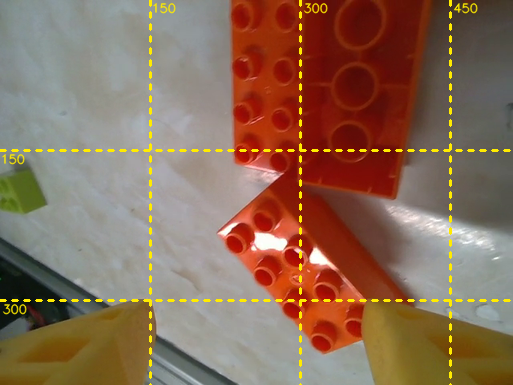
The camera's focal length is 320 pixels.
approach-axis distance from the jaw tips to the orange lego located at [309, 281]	1.9 centimetres
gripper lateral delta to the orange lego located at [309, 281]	right 1.8 centimetres
